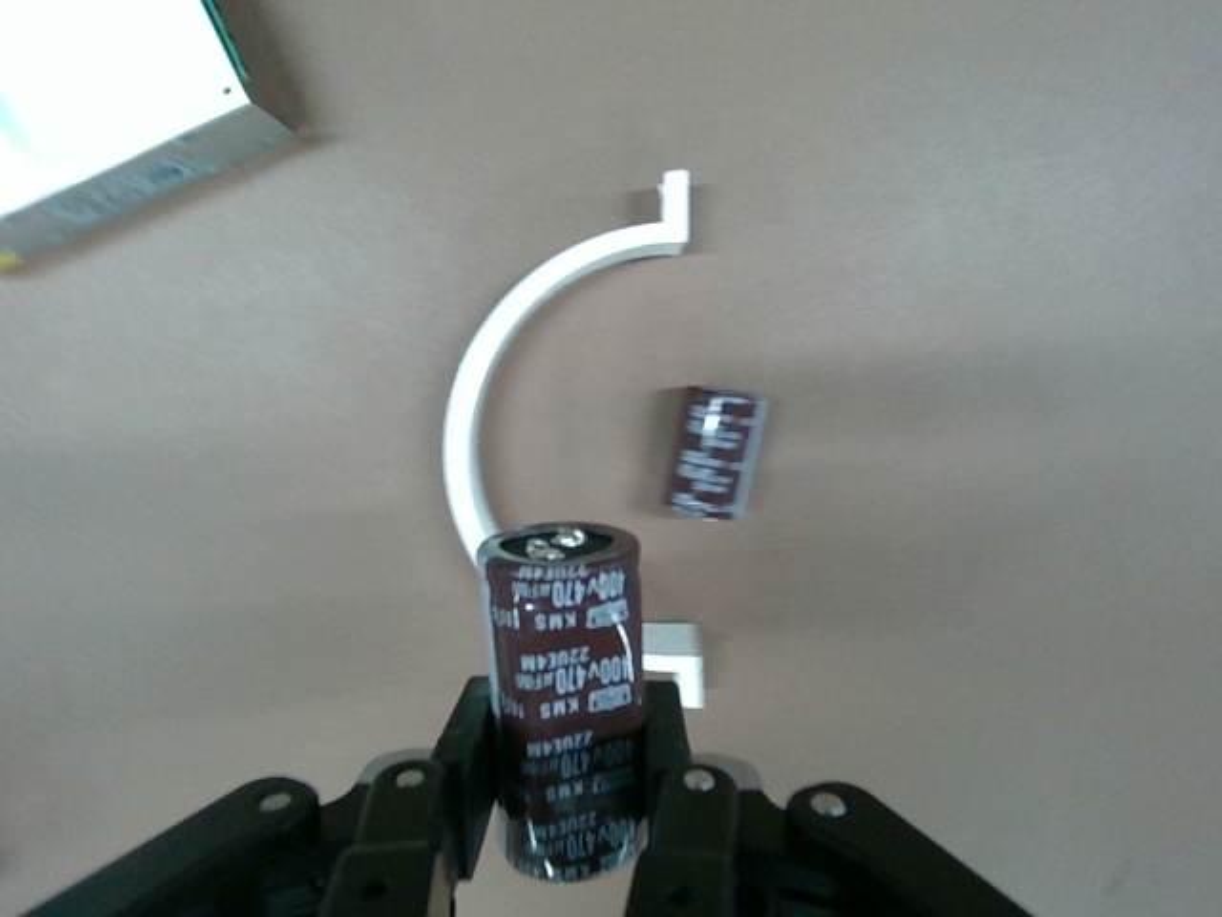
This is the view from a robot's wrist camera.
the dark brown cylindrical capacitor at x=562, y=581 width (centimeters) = 2.7
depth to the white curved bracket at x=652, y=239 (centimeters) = 25.6
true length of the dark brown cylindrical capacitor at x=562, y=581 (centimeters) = 6.4
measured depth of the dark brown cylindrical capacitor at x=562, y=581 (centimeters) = 12.7
